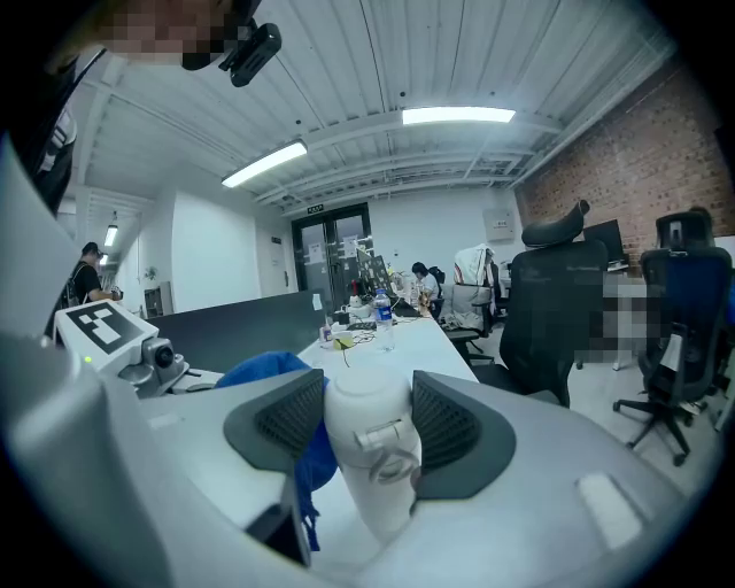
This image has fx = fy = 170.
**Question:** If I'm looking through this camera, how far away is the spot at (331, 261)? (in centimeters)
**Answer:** approx. 372 centimeters

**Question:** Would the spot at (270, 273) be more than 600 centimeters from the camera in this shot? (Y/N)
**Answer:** N

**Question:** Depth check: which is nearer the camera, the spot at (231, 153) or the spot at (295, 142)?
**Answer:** the spot at (295, 142)

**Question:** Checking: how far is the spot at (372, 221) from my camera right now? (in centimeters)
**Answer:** approx. 336 centimeters

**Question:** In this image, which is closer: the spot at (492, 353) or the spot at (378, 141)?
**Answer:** the spot at (492, 353)

